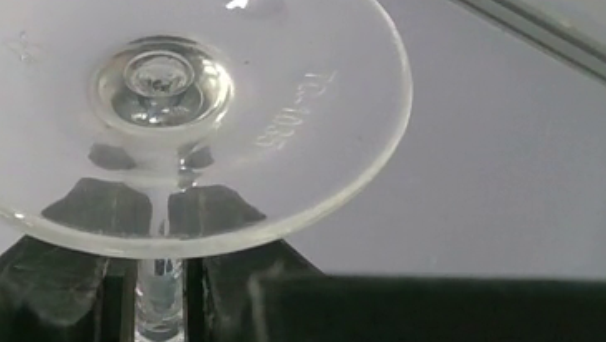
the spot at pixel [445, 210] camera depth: 84.0 cm
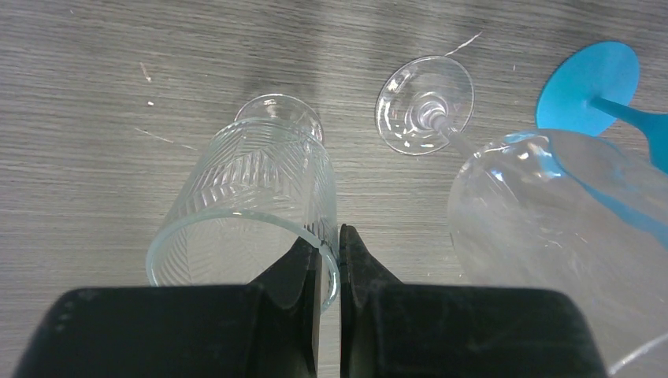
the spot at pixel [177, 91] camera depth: 19.6 cm
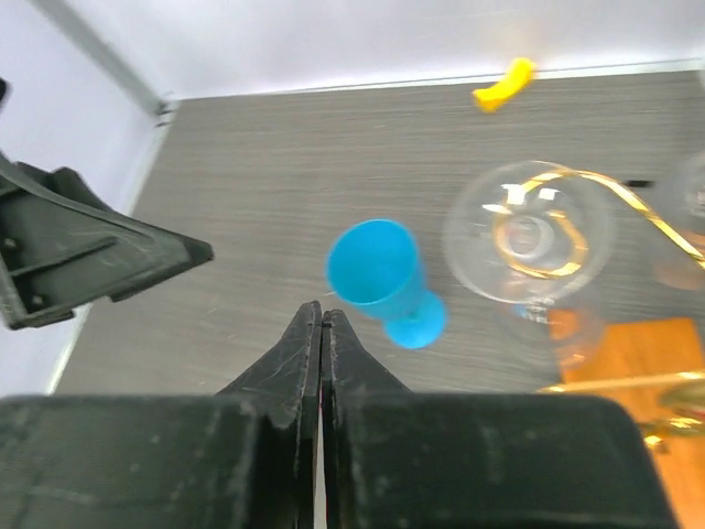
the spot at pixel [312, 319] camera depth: 13.0 cm
